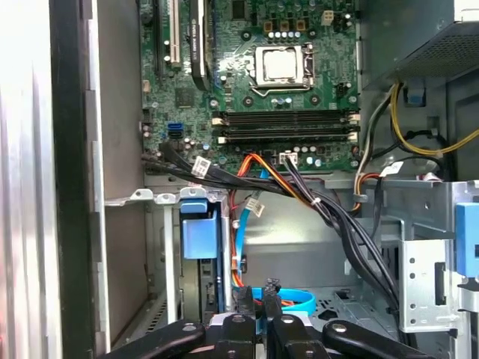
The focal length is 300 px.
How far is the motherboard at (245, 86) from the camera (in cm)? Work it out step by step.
Real size ≈ 24.3 cm
Opposite edges: (142, 86), (357, 86)
Apparent size = 357 - 142 = 215 px
Distance = focal length * real size / apparent size = 300 * 24.3 / 215 = 33.9 cm
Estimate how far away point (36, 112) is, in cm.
35.2
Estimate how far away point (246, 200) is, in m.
0.30
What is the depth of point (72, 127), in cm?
17.8
